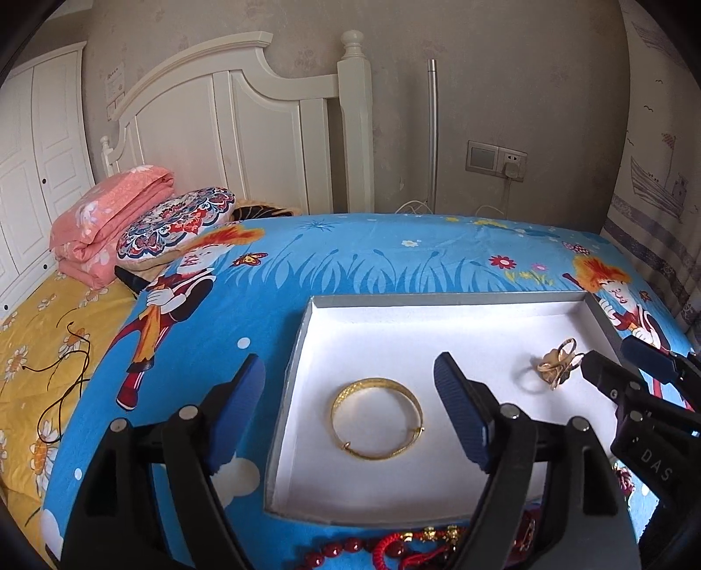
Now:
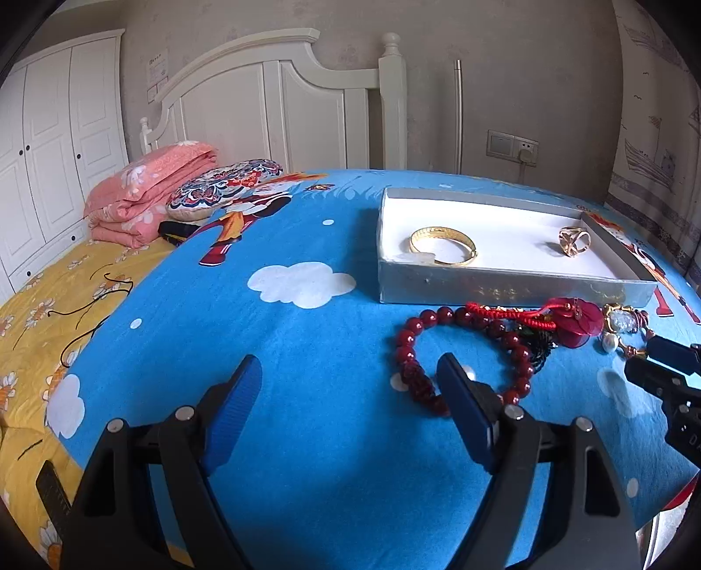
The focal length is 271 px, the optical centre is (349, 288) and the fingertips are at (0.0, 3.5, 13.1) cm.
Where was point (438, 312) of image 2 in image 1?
[344, 546]
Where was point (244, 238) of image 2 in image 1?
[156, 364]
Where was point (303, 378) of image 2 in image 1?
out of view
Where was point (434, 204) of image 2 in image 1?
[378, 314]
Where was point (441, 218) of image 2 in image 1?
[384, 344]
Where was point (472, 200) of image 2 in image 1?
[430, 302]
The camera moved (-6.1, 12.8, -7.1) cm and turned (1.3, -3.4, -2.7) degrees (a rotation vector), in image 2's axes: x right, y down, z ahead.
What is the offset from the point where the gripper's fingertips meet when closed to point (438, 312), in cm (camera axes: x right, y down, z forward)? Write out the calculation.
In image 1: (344, 546)
Lens distortion: too large to triangulate
Depth ~ 16.5 cm
Right of the camera ~ 5.7 cm
Down from the camera ~ 1.5 cm
Offset = (right, down, depth) - fingertips = (5.7, 1.5, 16.5) - (0.0, 3.5, 13.1) = (5.7, -2.0, 3.4) cm
Would the fingertips close on that exact spot? no
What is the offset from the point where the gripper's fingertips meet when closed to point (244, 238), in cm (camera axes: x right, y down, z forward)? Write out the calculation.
In image 1: (156, 364)
Lens distortion: too large to triangulate
Depth ~ 29.0 cm
Right of the camera ~ -12.1 cm
Down from the camera ~ -5.7 cm
Offset = (right, down, depth) - fingertips = (-12.1, -5.7, 29.0) - (0.0, 3.5, 13.1) = (-12.1, -9.2, 15.9) cm
Would the fingertips close on that exact spot? no
